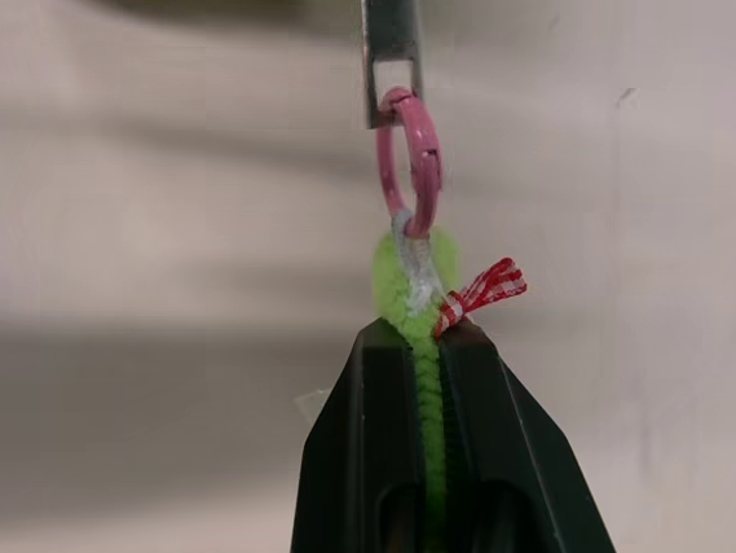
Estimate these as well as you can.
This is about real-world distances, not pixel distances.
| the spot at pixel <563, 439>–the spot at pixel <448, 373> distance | 0.017m. |
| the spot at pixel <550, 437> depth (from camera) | 0.067m. |
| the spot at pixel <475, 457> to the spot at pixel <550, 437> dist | 0.012m. |
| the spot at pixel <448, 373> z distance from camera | 0.072m. |
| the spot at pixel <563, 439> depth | 0.068m. |
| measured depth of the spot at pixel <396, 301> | 0.084m. |
